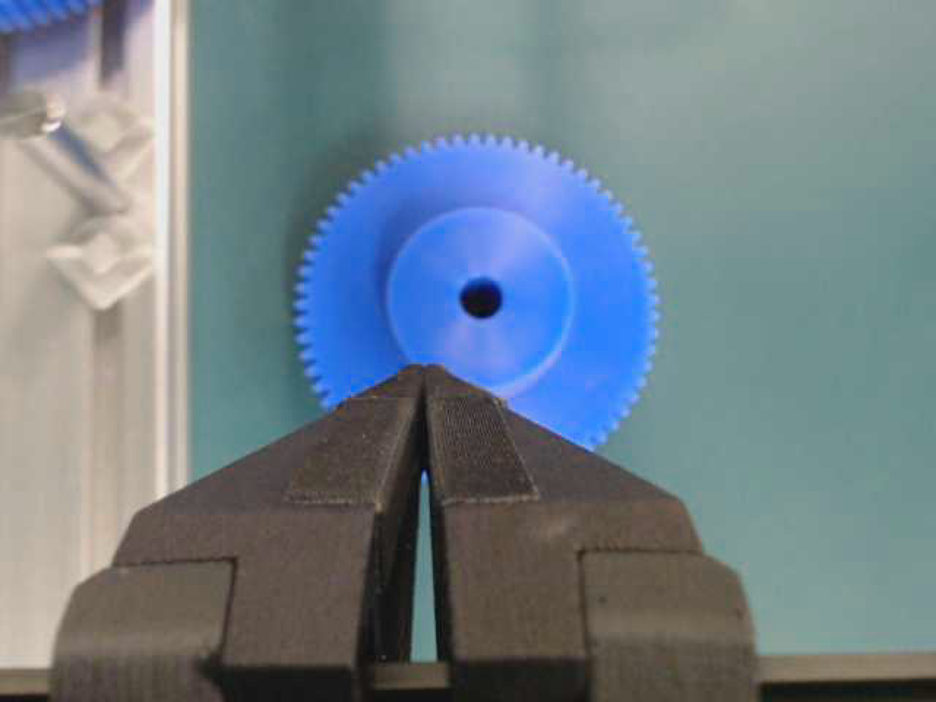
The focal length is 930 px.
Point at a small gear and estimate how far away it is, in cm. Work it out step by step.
Location: (480, 299)
Endpoints: (303, 255), (655, 309)
Apparent size = sqrt((655 - 303)^2 + (309 - 255)^2) = 356 px
True size: about 10.2 cm
Depth = focal length * true size / apparent size = 930 * 10.2 / 356 = 26.6 cm
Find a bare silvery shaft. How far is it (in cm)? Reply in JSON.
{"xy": [32, 113], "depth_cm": 20.6}
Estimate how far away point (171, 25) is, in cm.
28.1
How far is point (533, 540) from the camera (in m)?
0.090
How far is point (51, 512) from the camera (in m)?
0.247
